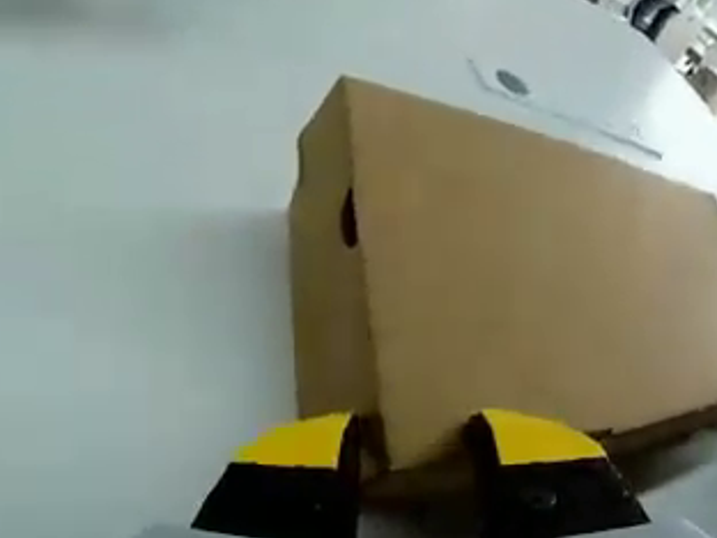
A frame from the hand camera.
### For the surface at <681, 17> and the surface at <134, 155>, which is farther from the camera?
the surface at <681, 17>

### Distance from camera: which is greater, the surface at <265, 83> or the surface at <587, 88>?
the surface at <587, 88>

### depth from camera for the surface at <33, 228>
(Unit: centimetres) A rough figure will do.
about 20 cm

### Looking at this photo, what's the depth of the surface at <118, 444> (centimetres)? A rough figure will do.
about 17 cm

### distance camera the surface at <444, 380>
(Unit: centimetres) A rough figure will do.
about 13 cm

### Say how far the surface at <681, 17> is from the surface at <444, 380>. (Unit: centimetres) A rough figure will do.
about 424 cm

